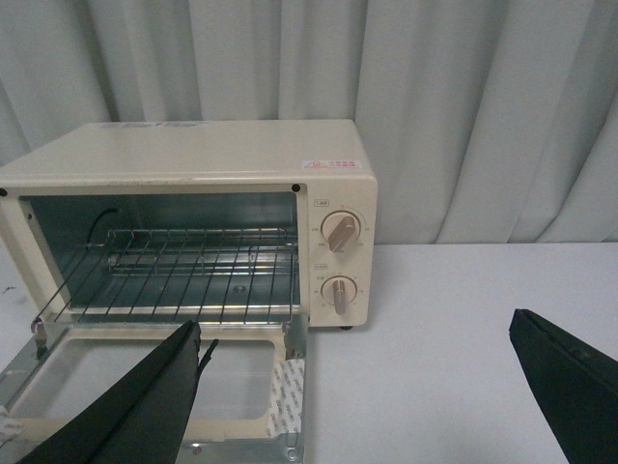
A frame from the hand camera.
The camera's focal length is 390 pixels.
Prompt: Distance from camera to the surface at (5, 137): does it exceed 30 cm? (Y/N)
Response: Y

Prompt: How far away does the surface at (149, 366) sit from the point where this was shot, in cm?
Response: approx. 8.1 cm

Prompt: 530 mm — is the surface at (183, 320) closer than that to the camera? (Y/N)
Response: Y

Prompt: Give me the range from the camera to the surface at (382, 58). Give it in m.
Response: approx. 0.458 m

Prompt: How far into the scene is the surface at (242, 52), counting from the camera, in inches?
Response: approx. 18.0 in

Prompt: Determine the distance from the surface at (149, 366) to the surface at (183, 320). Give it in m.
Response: approx. 0.354 m

